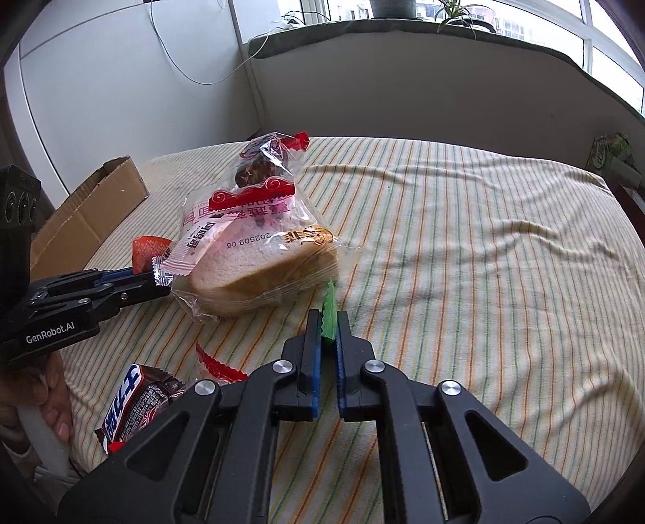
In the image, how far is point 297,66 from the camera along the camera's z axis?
1.796ft

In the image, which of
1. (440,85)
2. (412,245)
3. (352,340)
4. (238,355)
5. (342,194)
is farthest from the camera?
(440,85)

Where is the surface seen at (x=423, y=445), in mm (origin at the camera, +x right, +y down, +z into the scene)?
(24, 46, 43)

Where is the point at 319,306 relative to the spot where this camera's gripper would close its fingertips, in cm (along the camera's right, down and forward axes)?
(-0.4, -0.8, 0.3)

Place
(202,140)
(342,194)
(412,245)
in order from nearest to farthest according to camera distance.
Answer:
(412,245), (342,194), (202,140)

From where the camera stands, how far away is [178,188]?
266 millimetres

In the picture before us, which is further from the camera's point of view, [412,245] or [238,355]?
[412,245]

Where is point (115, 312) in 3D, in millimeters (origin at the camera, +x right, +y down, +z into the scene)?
(-122, 34, 104)

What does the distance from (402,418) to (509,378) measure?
0.254ft

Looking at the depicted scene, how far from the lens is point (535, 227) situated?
0.142 meters

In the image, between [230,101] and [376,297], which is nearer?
[376,297]

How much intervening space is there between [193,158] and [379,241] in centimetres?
31.8

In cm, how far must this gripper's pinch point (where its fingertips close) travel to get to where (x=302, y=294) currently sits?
2.1

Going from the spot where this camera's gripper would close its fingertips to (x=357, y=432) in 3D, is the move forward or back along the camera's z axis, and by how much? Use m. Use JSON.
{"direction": "back", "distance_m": 0.044}

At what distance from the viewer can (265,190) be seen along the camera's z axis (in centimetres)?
13.6

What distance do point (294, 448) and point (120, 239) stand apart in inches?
10.99

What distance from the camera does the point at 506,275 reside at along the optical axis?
12.4 centimetres

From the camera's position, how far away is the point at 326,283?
0.139 m

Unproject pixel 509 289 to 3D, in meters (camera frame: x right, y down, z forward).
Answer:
(0.111, 0.021, 0.118)

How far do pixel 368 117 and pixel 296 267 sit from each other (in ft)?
2.079

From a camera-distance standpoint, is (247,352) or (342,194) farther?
(342,194)

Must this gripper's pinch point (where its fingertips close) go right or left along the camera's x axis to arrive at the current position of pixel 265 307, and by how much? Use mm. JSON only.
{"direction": "left", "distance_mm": 33}

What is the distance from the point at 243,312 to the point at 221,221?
0.050 meters

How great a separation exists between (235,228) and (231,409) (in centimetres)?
8.9

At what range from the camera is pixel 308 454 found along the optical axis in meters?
0.081

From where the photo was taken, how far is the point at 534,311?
0.338ft

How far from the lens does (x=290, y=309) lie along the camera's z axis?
133 mm
